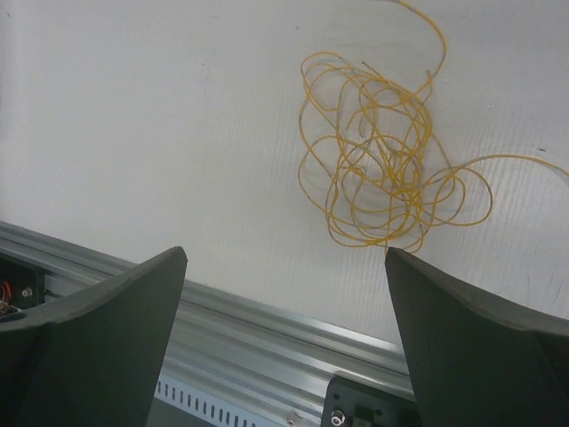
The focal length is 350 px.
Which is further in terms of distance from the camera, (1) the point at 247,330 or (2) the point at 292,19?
(1) the point at 247,330

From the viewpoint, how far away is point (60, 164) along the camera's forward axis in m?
0.431

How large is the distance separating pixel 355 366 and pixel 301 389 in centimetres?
6.4

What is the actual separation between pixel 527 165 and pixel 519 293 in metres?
0.103

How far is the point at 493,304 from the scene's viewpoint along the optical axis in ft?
0.280

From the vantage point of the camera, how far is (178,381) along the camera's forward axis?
411mm

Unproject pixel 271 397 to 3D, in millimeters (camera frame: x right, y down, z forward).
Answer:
(-16, 196, 365)

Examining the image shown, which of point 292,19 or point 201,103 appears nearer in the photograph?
point 292,19

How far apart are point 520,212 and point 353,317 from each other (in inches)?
6.54

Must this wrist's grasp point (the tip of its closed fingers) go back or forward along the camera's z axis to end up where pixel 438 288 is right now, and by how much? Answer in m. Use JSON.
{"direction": "back", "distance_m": 0.051}

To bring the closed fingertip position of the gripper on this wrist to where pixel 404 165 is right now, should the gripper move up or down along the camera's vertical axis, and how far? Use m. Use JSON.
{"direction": "up", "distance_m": 0.058}

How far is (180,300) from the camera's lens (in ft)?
1.295

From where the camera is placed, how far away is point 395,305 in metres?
0.139

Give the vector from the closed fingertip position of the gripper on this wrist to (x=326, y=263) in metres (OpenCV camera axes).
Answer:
(0.039, 0.030, 0.178)

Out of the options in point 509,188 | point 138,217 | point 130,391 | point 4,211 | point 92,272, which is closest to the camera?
point 130,391

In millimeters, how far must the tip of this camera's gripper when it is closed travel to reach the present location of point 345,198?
176

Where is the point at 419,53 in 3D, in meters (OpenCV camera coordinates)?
(0.108, -0.130, 0.280)

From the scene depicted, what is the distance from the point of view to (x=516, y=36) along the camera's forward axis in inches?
10.14

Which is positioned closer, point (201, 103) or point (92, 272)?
point (201, 103)

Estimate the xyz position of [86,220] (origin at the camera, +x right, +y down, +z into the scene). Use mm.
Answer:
(-251, 9, 429)

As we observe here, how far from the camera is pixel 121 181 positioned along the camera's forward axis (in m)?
0.400

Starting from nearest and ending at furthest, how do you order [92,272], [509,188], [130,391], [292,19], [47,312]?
1. [47,312]
2. [130,391]
3. [509,188]
4. [292,19]
5. [92,272]

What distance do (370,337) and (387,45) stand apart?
25.9 centimetres

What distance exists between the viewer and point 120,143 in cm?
39.2

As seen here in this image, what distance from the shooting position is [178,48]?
0.351 m

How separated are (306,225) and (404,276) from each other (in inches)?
7.98

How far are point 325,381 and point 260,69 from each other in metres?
0.309
